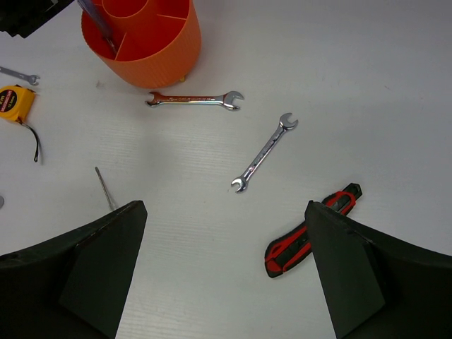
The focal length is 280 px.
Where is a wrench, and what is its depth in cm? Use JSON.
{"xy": [195, 99], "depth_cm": 41.7}
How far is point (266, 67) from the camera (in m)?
0.41
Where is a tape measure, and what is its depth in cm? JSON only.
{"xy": [14, 102], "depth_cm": 43.9}
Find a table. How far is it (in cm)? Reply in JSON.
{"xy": [395, 85], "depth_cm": 38.4}
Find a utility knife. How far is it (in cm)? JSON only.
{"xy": [291, 246], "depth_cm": 34.4}
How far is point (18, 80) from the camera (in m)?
0.47
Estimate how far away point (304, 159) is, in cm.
37.9
